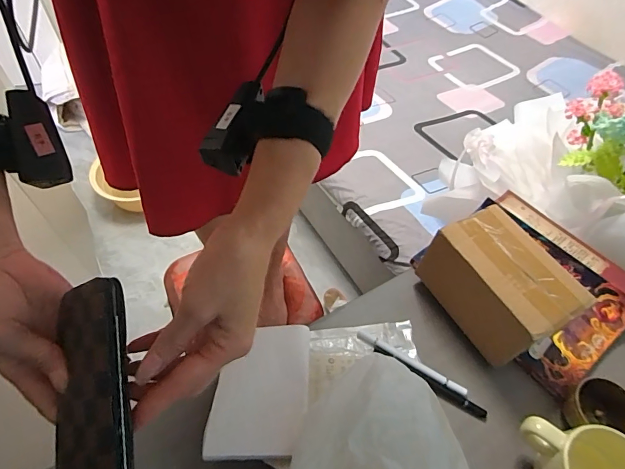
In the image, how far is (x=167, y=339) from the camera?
0.774 feet

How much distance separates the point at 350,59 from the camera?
0.877 ft

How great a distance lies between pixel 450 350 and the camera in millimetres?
488

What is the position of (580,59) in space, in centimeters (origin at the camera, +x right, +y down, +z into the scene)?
(106.5, -69.3, 158.3)

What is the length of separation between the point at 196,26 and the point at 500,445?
1.789 feet

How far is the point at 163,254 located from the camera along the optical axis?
1412mm

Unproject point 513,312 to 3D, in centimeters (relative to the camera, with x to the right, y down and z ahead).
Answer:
(20.4, 8.0, 39.8)

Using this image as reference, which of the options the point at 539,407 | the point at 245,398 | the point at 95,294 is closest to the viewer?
the point at 95,294

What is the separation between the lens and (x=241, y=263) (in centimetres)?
23.1

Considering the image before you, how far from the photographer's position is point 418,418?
1.043ft

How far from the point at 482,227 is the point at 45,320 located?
17.11 inches

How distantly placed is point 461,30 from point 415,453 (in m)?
1.91

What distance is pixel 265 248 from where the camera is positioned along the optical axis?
0.24m

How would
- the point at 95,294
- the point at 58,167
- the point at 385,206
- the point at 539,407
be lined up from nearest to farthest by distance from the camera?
1. the point at 95,294
2. the point at 58,167
3. the point at 539,407
4. the point at 385,206

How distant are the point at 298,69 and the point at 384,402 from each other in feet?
0.86

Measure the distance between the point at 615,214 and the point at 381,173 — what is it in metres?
0.68

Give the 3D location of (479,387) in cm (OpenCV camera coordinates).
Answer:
(19.5, 18.0, 45.6)

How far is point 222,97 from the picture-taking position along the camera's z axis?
0.46 m

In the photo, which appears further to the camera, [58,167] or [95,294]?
[58,167]

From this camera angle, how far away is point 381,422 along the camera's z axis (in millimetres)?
301

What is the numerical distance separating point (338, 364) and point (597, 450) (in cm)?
27.9

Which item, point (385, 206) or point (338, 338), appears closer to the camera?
point (338, 338)

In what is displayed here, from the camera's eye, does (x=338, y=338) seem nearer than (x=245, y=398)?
No
